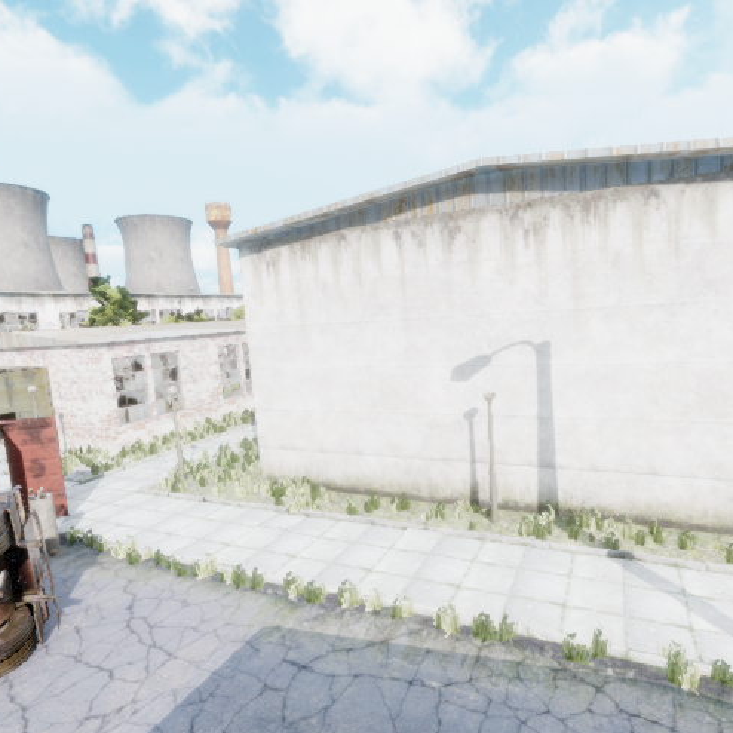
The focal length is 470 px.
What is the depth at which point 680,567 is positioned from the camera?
9082mm

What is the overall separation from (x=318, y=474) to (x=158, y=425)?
12643mm

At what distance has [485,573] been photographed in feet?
31.7

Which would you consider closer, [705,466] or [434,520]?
[705,466]

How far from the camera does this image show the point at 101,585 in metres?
10.9

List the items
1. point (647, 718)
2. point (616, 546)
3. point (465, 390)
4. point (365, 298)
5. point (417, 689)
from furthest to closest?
point (365, 298) > point (465, 390) > point (616, 546) > point (417, 689) > point (647, 718)

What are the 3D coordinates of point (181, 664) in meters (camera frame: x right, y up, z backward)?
(-2.98, -4.86, -8.05)

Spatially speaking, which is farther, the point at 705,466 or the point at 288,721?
the point at 705,466

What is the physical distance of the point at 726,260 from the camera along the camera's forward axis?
31.2 ft

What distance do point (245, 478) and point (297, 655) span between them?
8757mm

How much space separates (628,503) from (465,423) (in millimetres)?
4439

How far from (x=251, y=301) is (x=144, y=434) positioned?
11.9m

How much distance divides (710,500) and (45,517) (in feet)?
52.9

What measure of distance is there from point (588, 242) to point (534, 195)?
174 centimetres

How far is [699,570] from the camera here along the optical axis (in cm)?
889

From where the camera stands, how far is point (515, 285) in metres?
11.7

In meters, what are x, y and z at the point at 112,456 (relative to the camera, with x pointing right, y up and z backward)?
(-11.11, -3.95, -22.00)

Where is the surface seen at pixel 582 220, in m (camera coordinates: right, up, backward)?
(5.10, 3.44, -10.77)

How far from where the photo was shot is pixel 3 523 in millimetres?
8145

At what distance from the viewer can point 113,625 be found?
9334 mm

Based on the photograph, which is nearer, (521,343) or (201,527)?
(521,343)

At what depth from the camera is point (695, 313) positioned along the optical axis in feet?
32.5

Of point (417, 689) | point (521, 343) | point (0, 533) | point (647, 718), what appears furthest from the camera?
point (521, 343)
